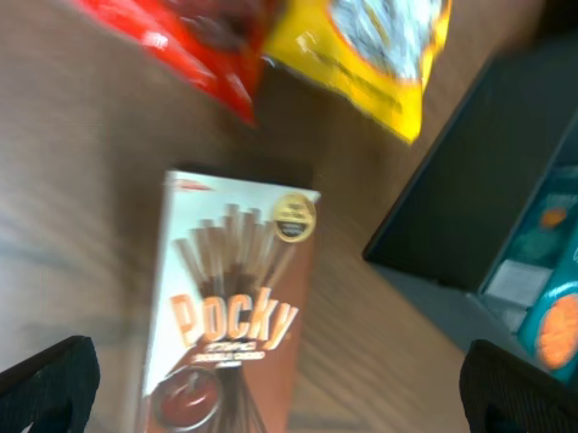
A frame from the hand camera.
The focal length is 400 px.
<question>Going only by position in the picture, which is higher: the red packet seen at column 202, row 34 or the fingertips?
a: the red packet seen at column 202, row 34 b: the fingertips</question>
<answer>a</answer>
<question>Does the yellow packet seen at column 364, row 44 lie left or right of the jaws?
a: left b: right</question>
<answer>b</answer>
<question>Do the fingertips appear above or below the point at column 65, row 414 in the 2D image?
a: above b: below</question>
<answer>a</answer>
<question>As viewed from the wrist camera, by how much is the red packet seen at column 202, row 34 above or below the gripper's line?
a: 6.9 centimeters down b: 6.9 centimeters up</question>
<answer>b</answer>
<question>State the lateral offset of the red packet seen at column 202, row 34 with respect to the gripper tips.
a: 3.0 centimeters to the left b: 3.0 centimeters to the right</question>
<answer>a</answer>
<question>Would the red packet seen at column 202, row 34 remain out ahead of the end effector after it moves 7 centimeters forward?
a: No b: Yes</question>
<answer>b</answer>
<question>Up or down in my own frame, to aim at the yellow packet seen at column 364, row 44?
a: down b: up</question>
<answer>b</answer>
